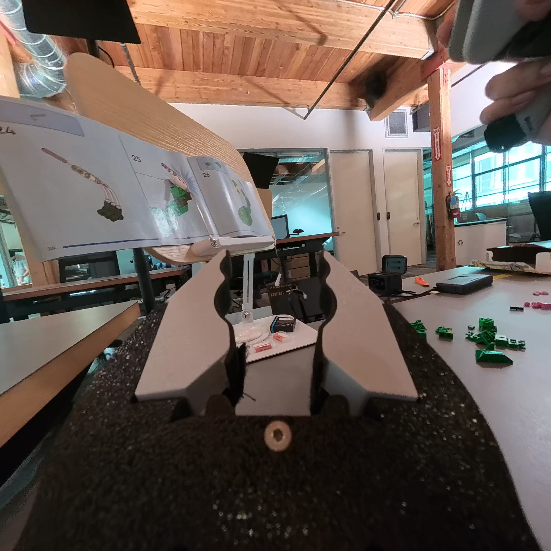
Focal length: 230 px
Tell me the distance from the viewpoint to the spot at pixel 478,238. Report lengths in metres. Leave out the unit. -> 3.84
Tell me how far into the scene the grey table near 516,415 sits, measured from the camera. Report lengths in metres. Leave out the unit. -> 0.18
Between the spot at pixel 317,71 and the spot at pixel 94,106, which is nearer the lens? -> spot at pixel 94,106
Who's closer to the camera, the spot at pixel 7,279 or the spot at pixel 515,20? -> spot at pixel 515,20
